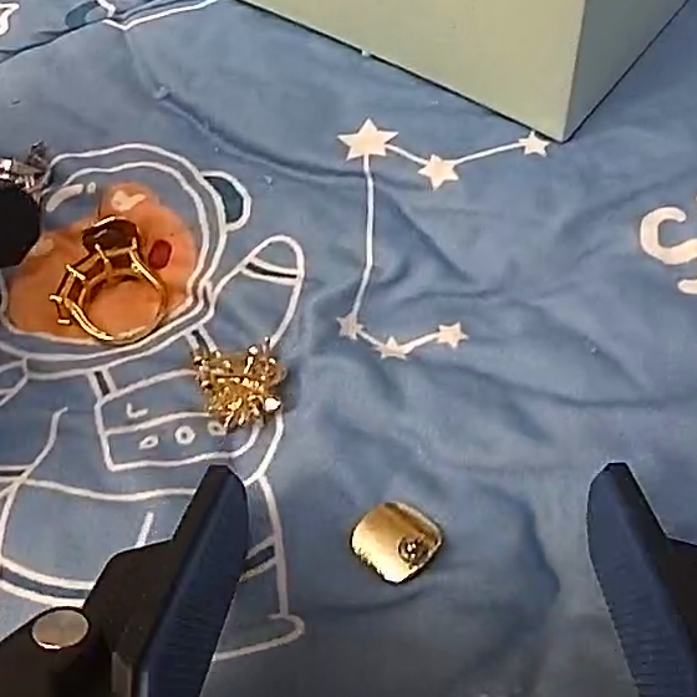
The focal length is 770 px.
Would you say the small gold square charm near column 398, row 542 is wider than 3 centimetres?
nope
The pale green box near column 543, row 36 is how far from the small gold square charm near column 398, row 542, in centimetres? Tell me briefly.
My estimate is 10.9 centimetres.
